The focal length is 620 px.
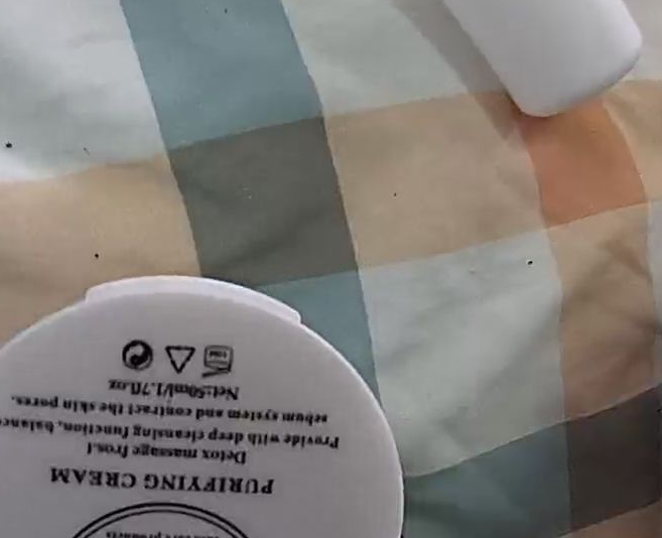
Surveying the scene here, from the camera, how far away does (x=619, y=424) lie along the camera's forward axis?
0.15 metres

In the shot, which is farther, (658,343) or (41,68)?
(658,343)

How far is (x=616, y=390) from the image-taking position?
0.502 feet

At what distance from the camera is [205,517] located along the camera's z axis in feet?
0.26

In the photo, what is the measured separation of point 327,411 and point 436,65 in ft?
0.29

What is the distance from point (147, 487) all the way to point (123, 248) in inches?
2.16

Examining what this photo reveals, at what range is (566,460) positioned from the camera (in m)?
0.15

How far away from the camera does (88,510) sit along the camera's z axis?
75 millimetres

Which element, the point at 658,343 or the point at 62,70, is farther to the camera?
the point at 658,343

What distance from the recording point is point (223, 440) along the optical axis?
0.08 metres

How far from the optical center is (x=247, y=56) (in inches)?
4.88

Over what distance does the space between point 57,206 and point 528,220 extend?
10.7cm

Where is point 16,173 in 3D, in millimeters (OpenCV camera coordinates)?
(-63, -21, 111)

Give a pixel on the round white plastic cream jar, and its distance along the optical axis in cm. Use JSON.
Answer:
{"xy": [165, 513], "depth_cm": 7.8}

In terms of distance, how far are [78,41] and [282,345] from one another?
0.263 ft

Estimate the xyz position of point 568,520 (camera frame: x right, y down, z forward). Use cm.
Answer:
(7.1, 6.7, 15.2)

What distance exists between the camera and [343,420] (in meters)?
0.08
